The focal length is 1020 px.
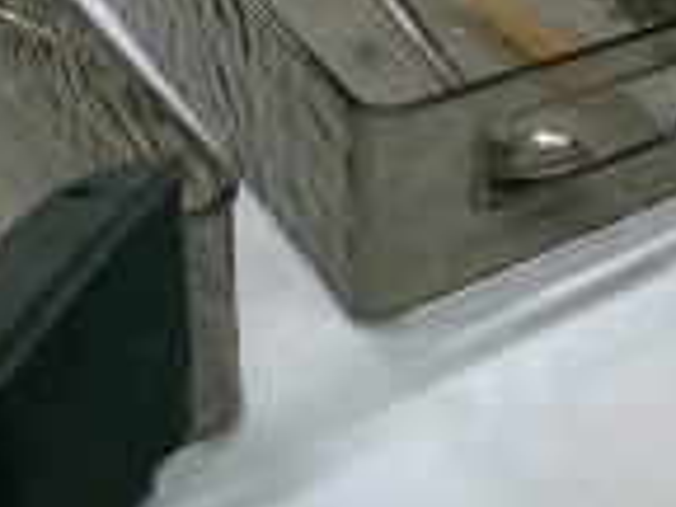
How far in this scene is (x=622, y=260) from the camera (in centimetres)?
31.5

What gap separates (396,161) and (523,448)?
8.1cm

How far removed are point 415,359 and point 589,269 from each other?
0.216 feet

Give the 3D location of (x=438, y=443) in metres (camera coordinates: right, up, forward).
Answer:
(0.027, -0.048, 0.267)

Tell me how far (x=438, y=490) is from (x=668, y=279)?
0.10 metres

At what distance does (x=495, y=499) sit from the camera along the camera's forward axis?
25.4cm

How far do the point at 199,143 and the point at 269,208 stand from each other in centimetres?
9.6

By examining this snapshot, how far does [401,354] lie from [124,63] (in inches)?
4.23

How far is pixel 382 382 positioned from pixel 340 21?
0.19 m

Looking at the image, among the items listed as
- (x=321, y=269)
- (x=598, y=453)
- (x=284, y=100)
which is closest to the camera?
(x=598, y=453)

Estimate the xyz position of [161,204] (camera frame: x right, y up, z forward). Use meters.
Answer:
(-0.015, 0.005, 0.093)

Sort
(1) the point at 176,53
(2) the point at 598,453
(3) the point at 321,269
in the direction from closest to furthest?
(2) the point at 598,453 < (3) the point at 321,269 < (1) the point at 176,53

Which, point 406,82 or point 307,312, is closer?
point 307,312

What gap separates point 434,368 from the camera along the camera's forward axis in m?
0.28

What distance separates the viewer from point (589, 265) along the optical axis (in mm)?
314

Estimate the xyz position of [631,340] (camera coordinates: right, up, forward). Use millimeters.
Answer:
(85, -25, 291)

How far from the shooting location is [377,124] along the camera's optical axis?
9.70 inches

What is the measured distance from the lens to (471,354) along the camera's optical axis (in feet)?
0.95

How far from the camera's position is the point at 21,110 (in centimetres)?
36.5

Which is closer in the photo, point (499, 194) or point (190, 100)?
point (499, 194)

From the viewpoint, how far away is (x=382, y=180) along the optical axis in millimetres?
260

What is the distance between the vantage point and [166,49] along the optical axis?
37.4cm

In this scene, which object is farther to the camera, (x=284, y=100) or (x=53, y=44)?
(x=53, y=44)
